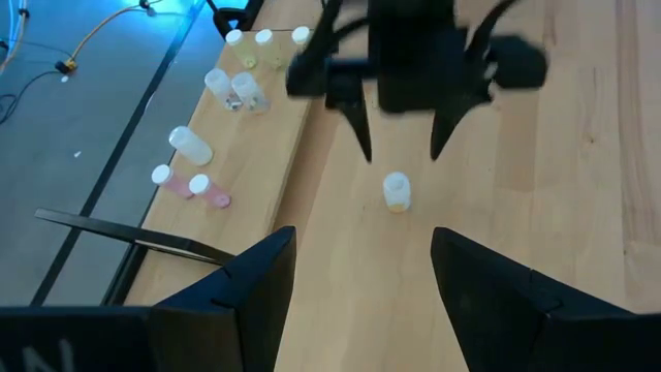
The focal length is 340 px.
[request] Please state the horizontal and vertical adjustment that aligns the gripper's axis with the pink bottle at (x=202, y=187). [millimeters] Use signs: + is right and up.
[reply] [-173, -83]
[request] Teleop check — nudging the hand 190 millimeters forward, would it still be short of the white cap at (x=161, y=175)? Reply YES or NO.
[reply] YES
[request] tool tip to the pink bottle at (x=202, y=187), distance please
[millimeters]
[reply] 349
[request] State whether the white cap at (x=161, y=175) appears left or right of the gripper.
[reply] left
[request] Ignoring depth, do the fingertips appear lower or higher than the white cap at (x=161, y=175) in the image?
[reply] lower
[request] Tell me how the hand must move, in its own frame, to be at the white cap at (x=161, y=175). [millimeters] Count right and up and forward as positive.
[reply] [-237, -76, 318]
